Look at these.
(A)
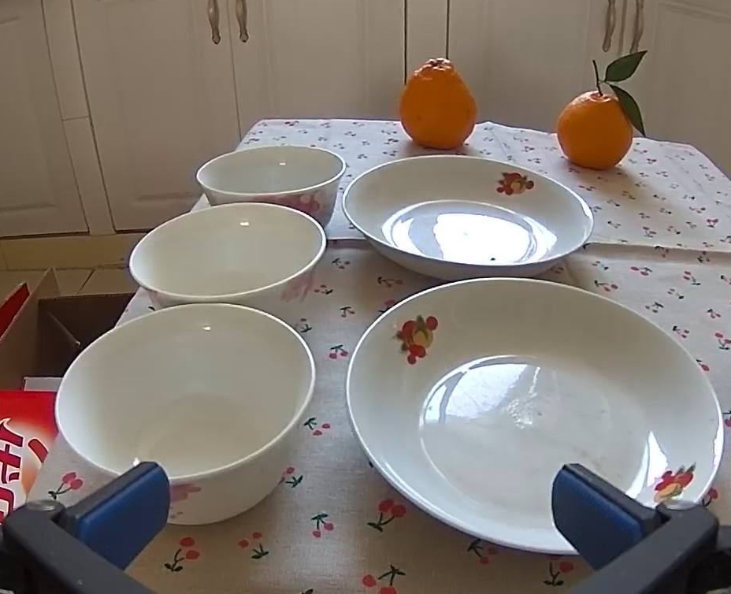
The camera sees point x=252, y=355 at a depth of 272 millimetres.
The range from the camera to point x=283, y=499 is 247 millimetres.
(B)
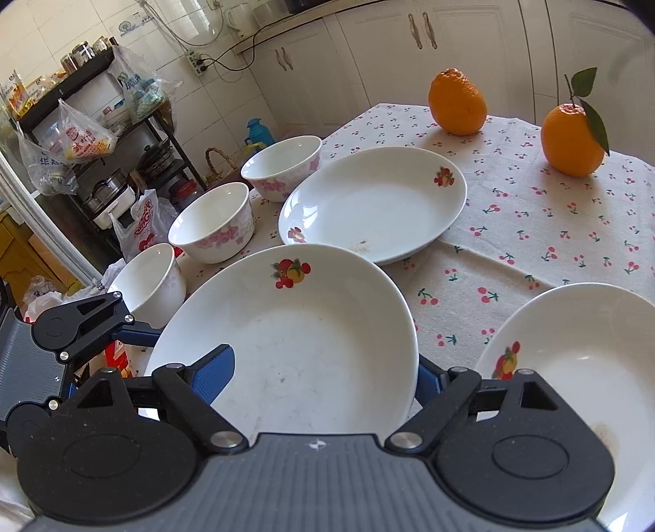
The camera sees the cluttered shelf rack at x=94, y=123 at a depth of 904 millimetres.
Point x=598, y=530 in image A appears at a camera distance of 106 millimetres.
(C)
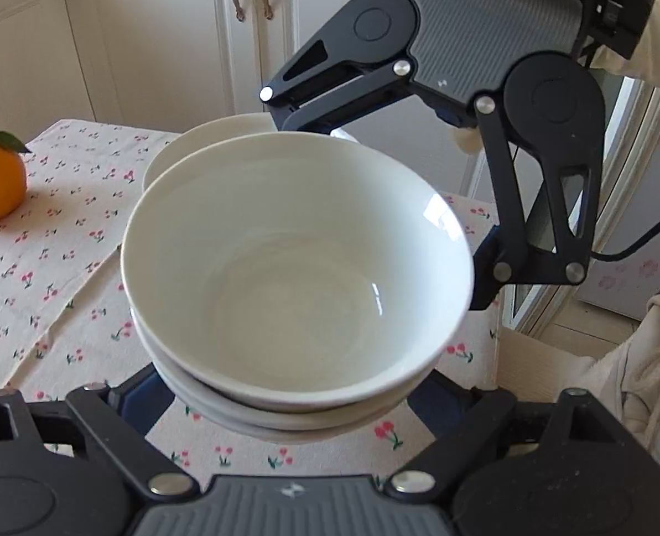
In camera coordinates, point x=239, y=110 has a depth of 953 millimetres.
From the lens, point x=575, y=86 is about 126 millimetres away.
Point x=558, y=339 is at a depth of 852 millimetres.
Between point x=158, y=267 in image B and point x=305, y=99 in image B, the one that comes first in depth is point x=158, y=267 in image B.
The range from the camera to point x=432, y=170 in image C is 921 millimetres.
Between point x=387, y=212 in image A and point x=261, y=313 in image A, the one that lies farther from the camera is point x=387, y=212 in image A.
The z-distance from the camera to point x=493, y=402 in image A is 292 millimetres.
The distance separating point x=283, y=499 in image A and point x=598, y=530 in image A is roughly 170 millimetres.
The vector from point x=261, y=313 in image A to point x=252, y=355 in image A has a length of 20 millimetres.
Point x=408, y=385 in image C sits 105 millimetres from the camera.
